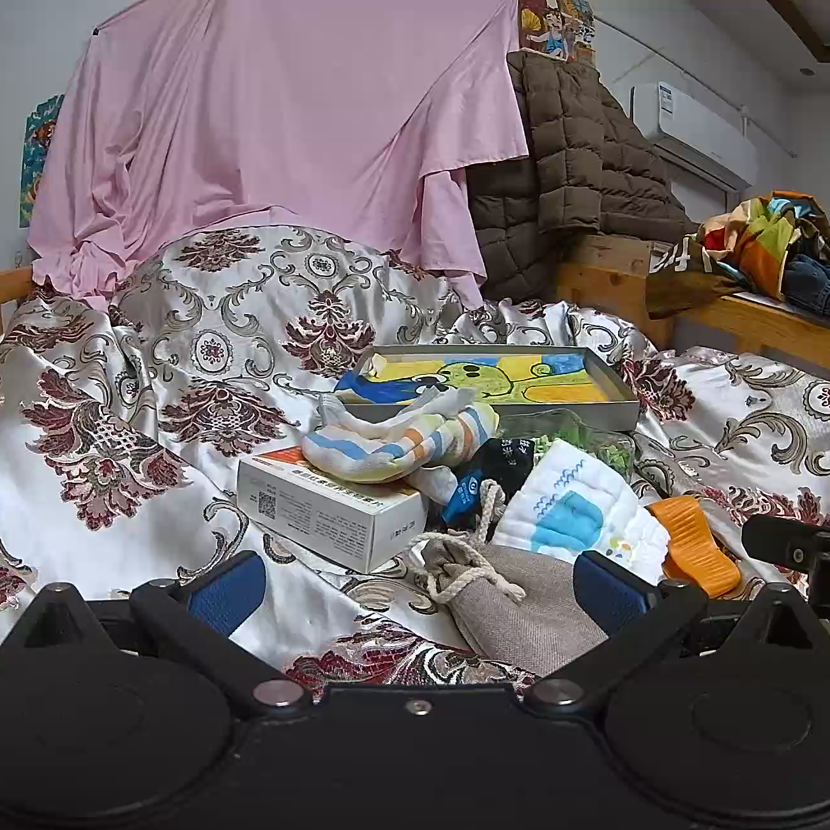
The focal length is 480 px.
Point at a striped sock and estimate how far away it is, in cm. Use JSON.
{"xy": [401, 441], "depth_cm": 30.7}
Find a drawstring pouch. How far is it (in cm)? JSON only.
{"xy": [516, 601], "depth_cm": 26.2}
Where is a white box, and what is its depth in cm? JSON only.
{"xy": [331, 511], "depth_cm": 30.2}
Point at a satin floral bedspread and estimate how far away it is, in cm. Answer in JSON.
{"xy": [172, 358], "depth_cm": 59.8}
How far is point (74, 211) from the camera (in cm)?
84.0
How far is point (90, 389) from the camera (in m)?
0.350
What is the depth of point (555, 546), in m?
0.291
